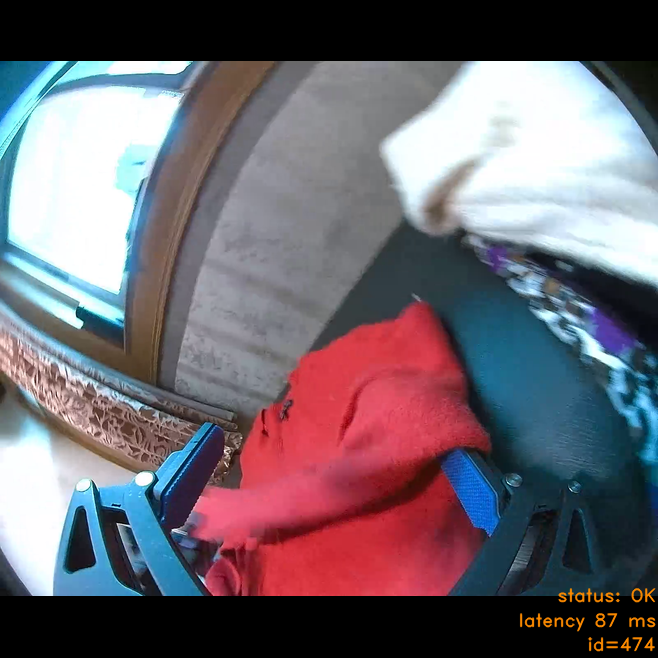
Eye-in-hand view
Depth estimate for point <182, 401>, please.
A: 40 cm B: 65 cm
B: 65 cm
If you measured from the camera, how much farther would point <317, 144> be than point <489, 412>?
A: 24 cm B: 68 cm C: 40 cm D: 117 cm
A: 24 cm
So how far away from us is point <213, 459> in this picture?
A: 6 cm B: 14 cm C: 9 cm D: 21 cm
C: 9 cm
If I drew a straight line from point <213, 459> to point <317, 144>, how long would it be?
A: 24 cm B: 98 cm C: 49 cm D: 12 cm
C: 49 cm
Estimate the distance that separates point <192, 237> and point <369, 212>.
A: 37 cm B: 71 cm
A: 37 cm
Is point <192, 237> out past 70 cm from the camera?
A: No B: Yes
A: No
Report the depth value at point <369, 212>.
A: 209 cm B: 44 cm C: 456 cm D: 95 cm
B: 44 cm
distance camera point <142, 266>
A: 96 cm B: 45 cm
B: 45 cm
